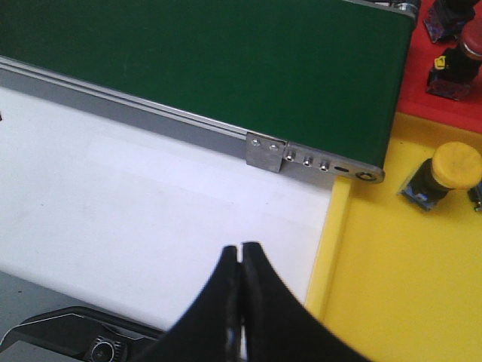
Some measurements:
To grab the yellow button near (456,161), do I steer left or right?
Right
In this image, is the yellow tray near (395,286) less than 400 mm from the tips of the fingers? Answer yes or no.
Yes
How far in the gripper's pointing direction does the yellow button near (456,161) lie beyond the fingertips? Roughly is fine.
17 cm
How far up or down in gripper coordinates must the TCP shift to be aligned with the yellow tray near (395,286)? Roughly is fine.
13 cm down
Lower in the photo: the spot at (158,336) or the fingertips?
The spot at (158,336)
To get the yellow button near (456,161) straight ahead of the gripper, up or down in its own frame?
Down
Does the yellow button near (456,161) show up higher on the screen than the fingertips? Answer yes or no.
Yes
